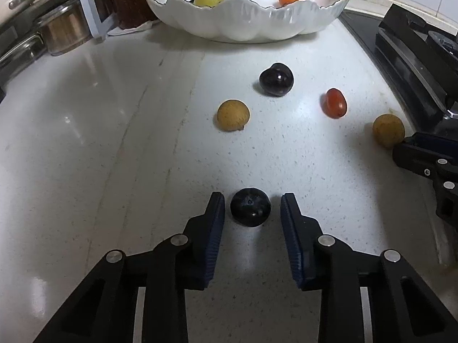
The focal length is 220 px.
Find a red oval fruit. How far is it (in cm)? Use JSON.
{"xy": [335, 103], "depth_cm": 16.8}
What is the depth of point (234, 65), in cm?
21.8
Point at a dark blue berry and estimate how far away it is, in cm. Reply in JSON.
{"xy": [250, 212], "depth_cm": 11.4}
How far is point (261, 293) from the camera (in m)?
0.10
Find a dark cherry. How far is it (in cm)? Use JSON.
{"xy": [277, 80], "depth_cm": 17.4}
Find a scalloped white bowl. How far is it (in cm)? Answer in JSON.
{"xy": [255, 20], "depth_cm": 18.6}
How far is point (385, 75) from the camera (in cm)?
21.7
